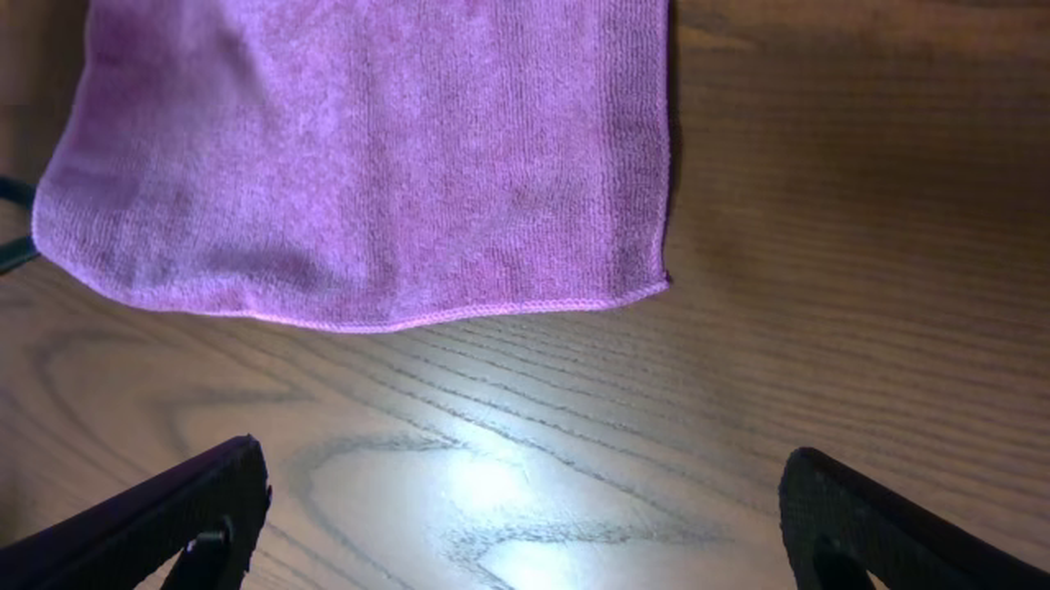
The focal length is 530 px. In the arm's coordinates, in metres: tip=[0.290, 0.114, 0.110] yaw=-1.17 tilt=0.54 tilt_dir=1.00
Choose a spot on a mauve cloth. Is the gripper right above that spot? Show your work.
Mauve cloth: pixel (348, 164)
Where the gripper would land: (621, 385)
Offset right in the image ≈ -0.125 m
Offset up in the image ≈ 0.097 m
Image right, in the arm's axes = (cos(yaw), sin(yaw)) = (cos(-1.17), sin(-1.17)) = (0.390, -0.921)
Image up, in the arm's axes = (-sin(yaw), cos(yaw)) = (0.921, 0.390)
Move = offset right × image right + offset up × image up = -0.125 × (0.390, -0.921) + 0.097 × (0.921, 0.390) = (0.041, 0.153) m
New position = tip + move = (0.290, 0.114) + (0.041, 0.153) = (0.331, 0.267) m
Length of the move = √(0.041² + 0.153²) = 0.158 m
Lined up (within 0.02 m)? 0.158 ≥ 0.02, so no
